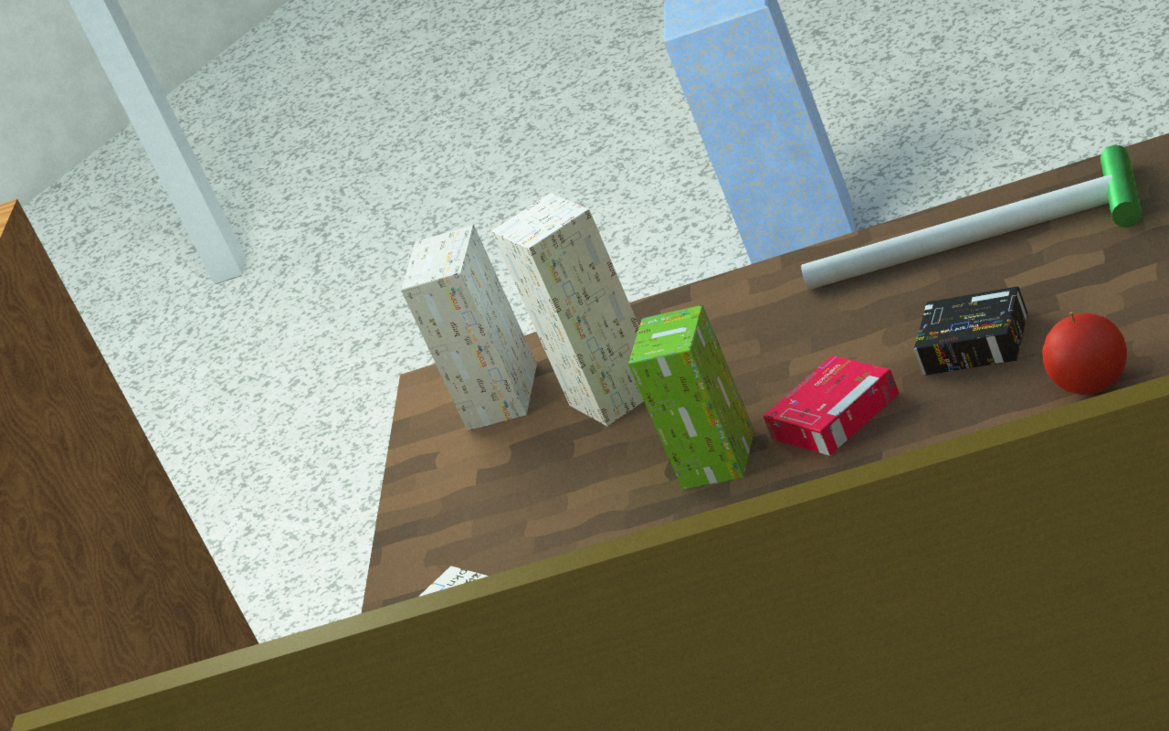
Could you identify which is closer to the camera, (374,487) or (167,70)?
(374,487)

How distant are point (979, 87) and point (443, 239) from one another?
8.086 feet

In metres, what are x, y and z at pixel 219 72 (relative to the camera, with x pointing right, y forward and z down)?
(-0.837, 6.332, -0.672)

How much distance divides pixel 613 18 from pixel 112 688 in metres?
4.145

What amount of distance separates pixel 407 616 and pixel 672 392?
709 mm

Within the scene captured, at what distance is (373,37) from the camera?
6158 mm

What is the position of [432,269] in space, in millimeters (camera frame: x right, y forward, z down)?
(-141, 2556, -89)

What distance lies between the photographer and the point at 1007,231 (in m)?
2.553

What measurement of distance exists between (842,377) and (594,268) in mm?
250

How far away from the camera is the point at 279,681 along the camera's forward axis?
5.563ft

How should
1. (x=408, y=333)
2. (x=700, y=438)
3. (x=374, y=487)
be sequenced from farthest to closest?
(x=408, y=333), (x=374, y=487), (x=700, y=438)

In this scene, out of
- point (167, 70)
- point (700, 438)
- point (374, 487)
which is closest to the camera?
point (700, 438)

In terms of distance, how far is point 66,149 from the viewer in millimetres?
6155

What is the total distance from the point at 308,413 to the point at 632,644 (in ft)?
10.383

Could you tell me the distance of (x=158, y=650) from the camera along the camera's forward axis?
2.693 metres

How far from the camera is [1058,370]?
7.444 ft

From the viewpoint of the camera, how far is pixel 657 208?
495.6 centimetres

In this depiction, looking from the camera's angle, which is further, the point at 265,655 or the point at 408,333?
the point at 408,333

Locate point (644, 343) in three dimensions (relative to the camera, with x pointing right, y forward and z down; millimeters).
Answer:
(51, 2354, -19)

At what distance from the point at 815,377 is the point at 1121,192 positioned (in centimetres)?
33.6

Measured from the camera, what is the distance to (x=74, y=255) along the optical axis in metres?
5.756

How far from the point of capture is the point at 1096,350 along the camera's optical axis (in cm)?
225.3

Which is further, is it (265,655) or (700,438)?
(700,438)
